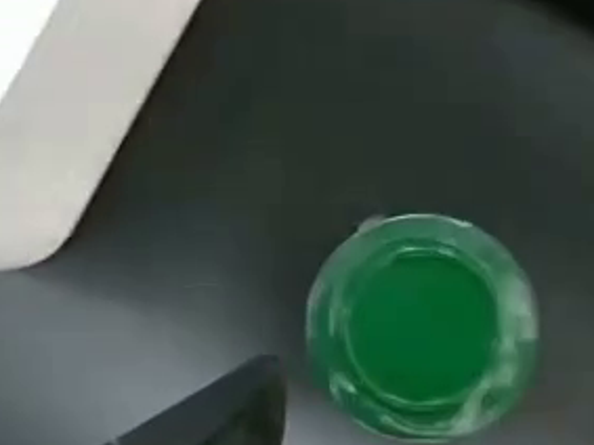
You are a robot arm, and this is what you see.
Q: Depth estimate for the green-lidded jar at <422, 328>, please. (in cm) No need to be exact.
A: 13 centimeters
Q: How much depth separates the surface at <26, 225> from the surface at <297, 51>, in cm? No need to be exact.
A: 3 centimeters
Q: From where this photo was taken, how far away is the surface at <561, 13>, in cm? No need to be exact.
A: 24 centimeters
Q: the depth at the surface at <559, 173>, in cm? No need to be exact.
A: 24 centimeters
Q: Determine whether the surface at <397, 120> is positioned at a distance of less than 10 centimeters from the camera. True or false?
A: false
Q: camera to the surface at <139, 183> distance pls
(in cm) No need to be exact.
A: 25 centimeters
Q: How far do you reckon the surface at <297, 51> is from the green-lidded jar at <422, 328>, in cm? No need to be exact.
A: 15 centimeters
